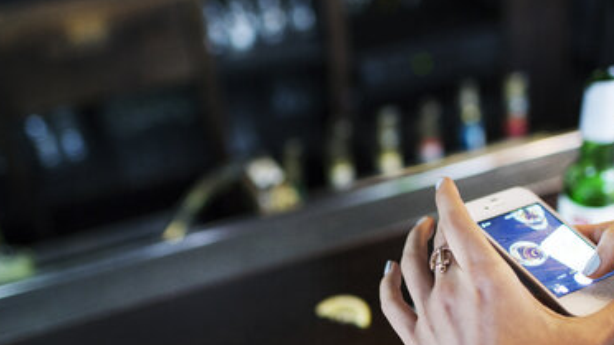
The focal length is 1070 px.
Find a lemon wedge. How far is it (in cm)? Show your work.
Pixel: (345, 311)
Edge pixels: (316, 306), (370, 316)
Size in pixels = √((370 - 316)² + (316 - 306)²) = 55 px
True size ≈ 5.2 cm
Depth = focal length · true size / size in pixels = 1070 · 5.2 / 55 = 101.2 cm
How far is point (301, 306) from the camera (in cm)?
102.0
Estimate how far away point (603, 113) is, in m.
0.92
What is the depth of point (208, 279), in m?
1.06
